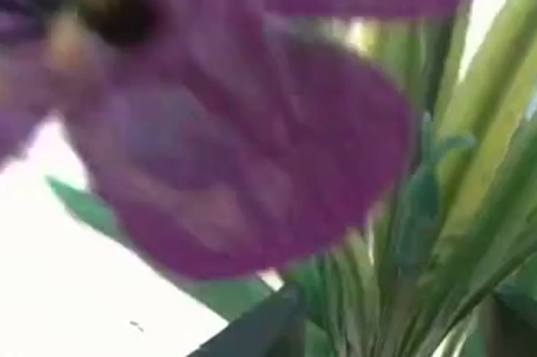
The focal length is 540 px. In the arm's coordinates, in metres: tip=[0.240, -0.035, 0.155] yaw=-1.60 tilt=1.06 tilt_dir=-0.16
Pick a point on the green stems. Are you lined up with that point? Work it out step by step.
Green stems: pixel (382, 329)
Spot straight below the gripper: (394, 300)
Gap right in the picture ≈ -0.002 m
Gap up in the picture ≈ -0.007 m
Picture right, in the arm's axes = (cos(yaw), sin(yaw)) = (cos(-1.60), sin(-1.60)) = (-0.029, -1.000)
Picture up, in the arm's axes = (-sin(yaw), cos(yaw)) = (1.000, -0.029)
Move = gap right · picture right + gap up · picture up = -0.002 · (-0.029, -1.000) + (-0.007) · (1.000, -0.029) = (-0.007, 0.002) m
Goal = tip + move = (0.240, -0.035) + (-0.007, 0.002) = (0.233, -0.033) m
Distance to move = √((-0.007)² + 0.002²) = 0.007 m
Lined up (within 0.02 m)? 0.007 < 0.02, so yes
